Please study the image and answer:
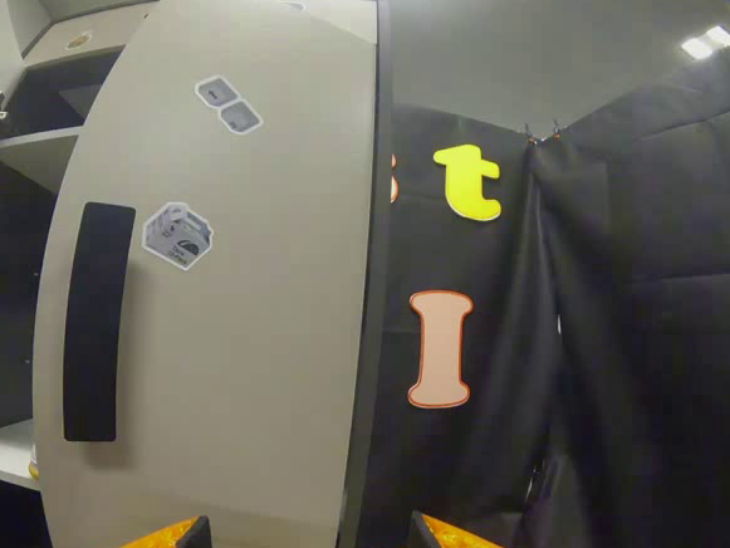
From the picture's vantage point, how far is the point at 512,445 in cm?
85.6

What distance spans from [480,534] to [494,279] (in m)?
0.74

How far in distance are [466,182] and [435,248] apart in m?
0.25

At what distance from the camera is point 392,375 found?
2.932 feet

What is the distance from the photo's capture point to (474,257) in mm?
994

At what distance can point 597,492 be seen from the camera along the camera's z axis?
64.1 centimetres

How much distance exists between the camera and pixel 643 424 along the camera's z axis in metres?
0.60

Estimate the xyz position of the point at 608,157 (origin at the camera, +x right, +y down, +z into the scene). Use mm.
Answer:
(587, -349, 808)

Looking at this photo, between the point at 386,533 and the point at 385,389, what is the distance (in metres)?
0.42

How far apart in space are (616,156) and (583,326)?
0.47m

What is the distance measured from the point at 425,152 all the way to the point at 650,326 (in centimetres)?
74.1

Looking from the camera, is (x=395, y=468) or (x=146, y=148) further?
(x=395, y=468)

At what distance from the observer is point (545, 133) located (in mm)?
1136

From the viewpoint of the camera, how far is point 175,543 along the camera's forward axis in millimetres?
93

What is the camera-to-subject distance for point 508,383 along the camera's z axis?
35.54 inches

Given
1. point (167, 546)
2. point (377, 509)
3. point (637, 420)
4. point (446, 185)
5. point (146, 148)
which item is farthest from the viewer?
point (446, 185)

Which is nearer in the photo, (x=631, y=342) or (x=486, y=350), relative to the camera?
(x=631, y=342)

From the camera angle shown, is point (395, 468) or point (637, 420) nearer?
point (637, 420)

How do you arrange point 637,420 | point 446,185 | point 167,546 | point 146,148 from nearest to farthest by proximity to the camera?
point 167,546 < point 146,148 < point 637,420 < point 446,185

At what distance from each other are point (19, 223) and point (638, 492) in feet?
3.90

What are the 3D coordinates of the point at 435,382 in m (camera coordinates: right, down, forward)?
(0.170, 0.282, 0.899)

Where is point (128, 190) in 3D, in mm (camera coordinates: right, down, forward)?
(-154, -72, 233)

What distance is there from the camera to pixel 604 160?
82.1 cm
